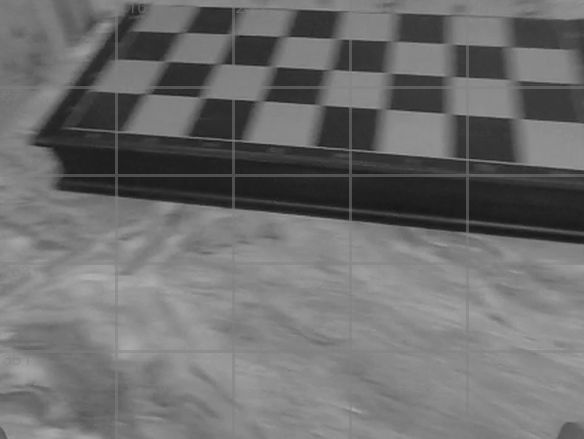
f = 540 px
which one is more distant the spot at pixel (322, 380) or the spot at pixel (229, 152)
the spot at pixel (229, 152)

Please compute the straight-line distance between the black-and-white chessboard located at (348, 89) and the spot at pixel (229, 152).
approx. 9.4 cm

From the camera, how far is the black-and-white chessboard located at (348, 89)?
approx. 36.1 cm

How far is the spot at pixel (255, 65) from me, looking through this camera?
approx. 38.6 cm

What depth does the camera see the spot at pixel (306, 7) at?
approx. 50.5 cm

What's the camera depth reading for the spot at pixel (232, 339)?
approx. 28.5 cm

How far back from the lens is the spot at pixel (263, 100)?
approx. 35.8 cm

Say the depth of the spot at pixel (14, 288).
approx. 31.4 cm

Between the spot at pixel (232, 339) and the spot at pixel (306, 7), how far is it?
approx. 34.2 cm

